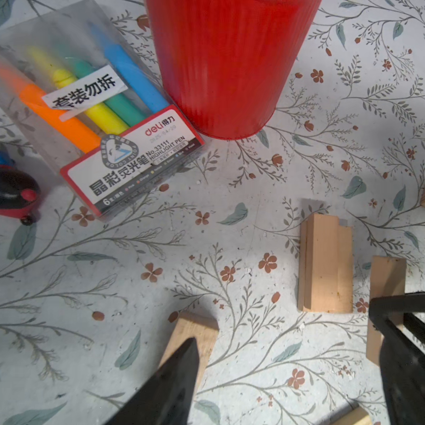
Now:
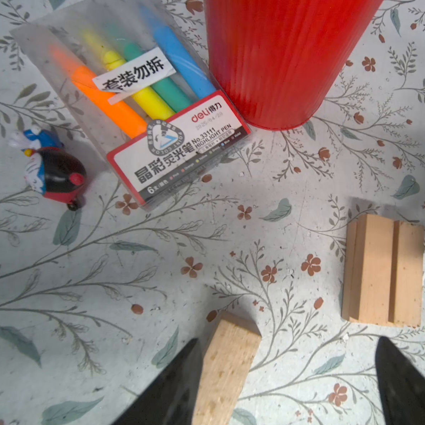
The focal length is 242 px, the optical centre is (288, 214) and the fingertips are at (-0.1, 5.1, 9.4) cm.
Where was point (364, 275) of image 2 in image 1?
[314, 269]
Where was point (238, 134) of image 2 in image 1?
[192, 145]
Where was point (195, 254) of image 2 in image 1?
[155, 259]
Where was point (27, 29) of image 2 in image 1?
out of view
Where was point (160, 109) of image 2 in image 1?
[114, 124]
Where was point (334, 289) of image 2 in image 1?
[290, 284]
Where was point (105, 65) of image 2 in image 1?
[55, 83]
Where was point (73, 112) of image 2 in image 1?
[23, 129]
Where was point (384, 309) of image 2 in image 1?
[333, 298]
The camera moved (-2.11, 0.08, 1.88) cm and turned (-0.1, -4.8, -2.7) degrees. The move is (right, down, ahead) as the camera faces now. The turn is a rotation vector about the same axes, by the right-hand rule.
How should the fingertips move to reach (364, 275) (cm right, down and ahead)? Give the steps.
In image 1: (314, 269)
Lens distortion: small
Without the rotation = (314, 269) rotated by (0.1, 4.8, 2.7) degrees = (332, 271)
Parallax in x = 332 - 364 = -32 px
Pixels from centre = 332 - 288 = 44 px
Depth = (focal length × move right - pixels from centre × move ahead) / parallax = (242 × (-2.11) - 44 × 1.88) / (-32) = (-510.62 - 82.72) / (-32) = -593.34 / (-32) = 18.5 cm
Right of the camera ≈ 5.8 cm
Down from the camera ≈ 4.4 cm
Offset = (right, down, depth) - fingertips = (5.8, 4.4, 18.5) - (-0.1, 5.1, 9.4) = (5.9, -0.7, 9.1) cm
Is that point where the fingertips would close? no
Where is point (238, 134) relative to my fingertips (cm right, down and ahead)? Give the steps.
In image 1: (192, 145)
Lens distortion: small
Without the rotation = (192, 145) rotated by (0.1, 4.8, 2.7) degrees = (218, 143)
Parallax in x = 218 - 238 = -20 px
Pixels from centre = 218 - 288 = -70 px
Depth = (focal length × move right - pixels from centre × move ahead) / parallax = (242 × (-2.11) - (-70) × 1.88) / (-20) = (-510.62 - (-131.6)) / (-20) = -379.02 / (-20) = 19.0 cm
Right of the camera ≈ -3.9 cm
Down from the camera ≈ -5.8 cm
Offset = (right, down, depth) - fingertips = (-3.9, -5.8, 19.0) - (-0.1, 5.1, 9.4) = (-3.8, -10.9, 9.6) cm
Is that point where the fingertips would close? no
